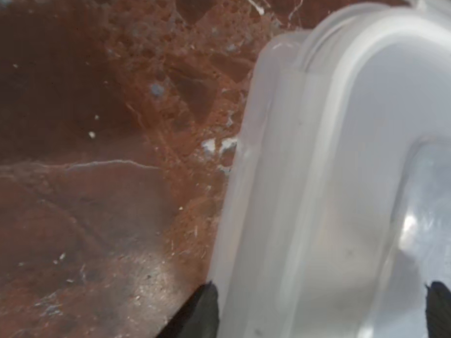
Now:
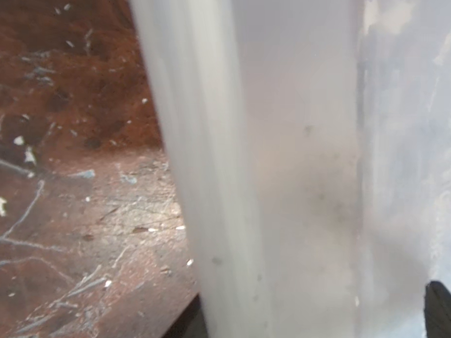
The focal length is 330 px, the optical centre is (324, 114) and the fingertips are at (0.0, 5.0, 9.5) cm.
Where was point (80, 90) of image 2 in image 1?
[85, 309]
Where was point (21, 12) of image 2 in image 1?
[29, 273]
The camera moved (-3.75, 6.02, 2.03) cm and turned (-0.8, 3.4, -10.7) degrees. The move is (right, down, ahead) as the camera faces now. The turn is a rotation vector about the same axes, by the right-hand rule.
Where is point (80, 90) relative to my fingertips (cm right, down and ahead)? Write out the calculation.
In image 1: (85, 309)
Lens distortion: small, but non-square pixels can throw off triangulation
Estimated depth ≈ 10.9 cm
Right of the camera = (x − centre x) × depth ÷ focal length = (80 − 324) × 10.9 ÷ 330 = -8.1 cm
Down from the camera = (y − centre y) × depth ÷ focal length = (90 − 114) × 10.9 ÷ 330 = -0.8 cm
From the fingertips = (right, down, depth) − fingertips = (-8.1, -0.8, 10.9) − (0.0, 5.0, 9.5) = (-8.1, -5.8, 1.4) cm
Between the fingers? no
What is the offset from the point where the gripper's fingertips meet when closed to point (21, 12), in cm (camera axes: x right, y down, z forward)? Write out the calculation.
In image 1: (29, 273)
Lens distortion: small, but non-square pixels can throw off triangulation
Estimated depth ≈ 9.7 cm
Right of the camera ≈ -8.9 cm
Down from the camera ≈ -2.8 cm
From the fingertips = (right, down, depth) − fingertips = (-8.9, -2.8, 9.7) − (0.0, 5.0, 9.5) = (-8.9, -7.8, 0.2) cm
Between the fingers? no
